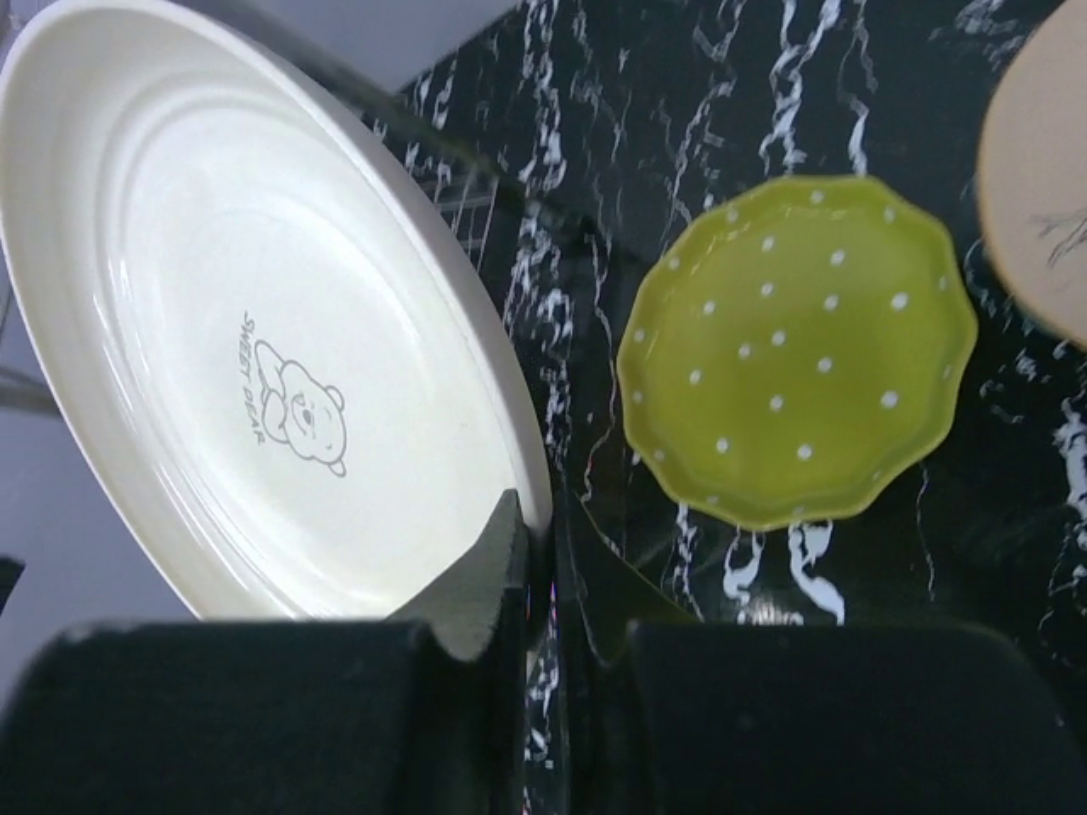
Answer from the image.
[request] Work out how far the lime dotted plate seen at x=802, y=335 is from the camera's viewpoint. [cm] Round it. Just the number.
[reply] 36
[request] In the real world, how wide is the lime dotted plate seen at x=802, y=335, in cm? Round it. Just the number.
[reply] 19
